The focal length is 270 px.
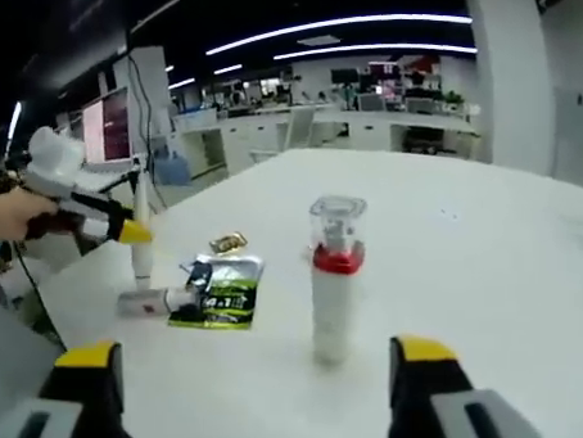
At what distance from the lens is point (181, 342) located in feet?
0.92

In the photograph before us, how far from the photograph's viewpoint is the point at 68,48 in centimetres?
46.0

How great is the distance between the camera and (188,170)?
11.310 ft

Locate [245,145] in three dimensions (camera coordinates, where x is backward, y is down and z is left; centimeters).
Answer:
(-286.1, -80.9, 48.9)

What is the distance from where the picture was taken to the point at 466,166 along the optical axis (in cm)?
83.4

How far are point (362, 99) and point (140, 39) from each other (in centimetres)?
400.7

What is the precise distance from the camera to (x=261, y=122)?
2.68 metres

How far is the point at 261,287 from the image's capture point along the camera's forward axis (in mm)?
372

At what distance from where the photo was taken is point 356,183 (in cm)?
74.0

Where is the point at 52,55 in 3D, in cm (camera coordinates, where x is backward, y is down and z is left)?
(-50.3, -57.3, 78.0)

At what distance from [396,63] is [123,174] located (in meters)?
5.03

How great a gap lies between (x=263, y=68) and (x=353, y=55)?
1.89 metres

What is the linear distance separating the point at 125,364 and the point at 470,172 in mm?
1022

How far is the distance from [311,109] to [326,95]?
338.4 centimetres

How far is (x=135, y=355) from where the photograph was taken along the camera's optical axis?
0.26 metres

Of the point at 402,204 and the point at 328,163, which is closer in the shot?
the point at 402,204

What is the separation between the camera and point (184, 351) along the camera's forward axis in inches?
10.54

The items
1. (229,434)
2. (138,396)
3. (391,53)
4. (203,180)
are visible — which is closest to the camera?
(229,434)

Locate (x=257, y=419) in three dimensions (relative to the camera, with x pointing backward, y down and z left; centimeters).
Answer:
(-19.3, 18.1, 2.4)

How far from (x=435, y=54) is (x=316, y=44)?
2.49 meters

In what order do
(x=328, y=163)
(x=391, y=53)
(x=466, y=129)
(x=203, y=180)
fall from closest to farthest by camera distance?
(x=328, y=163) → (x=466, y=129) → (x=203, y=180) → (x=391, y=53)

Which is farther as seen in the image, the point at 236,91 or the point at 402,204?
the point at 236,91

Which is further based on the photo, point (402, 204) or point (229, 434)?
point (402, 204)
